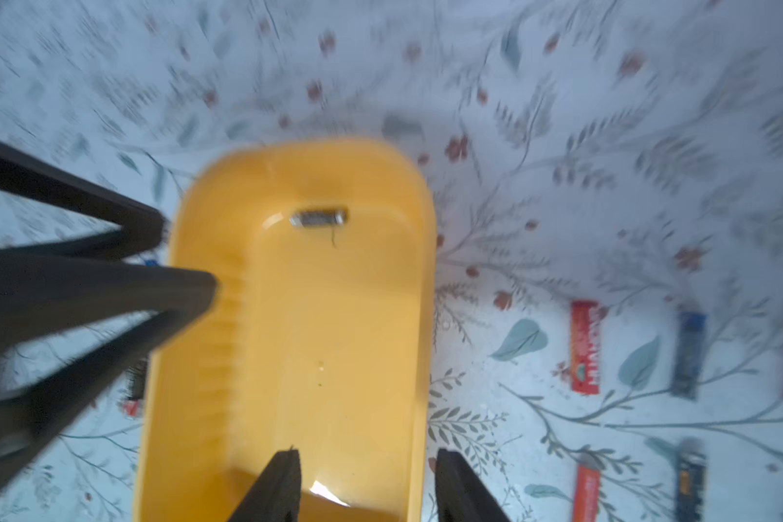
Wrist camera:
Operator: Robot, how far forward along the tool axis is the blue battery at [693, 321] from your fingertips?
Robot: about 84 mm
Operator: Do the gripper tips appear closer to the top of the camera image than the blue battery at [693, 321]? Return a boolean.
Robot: false
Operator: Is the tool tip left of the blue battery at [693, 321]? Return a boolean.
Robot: true
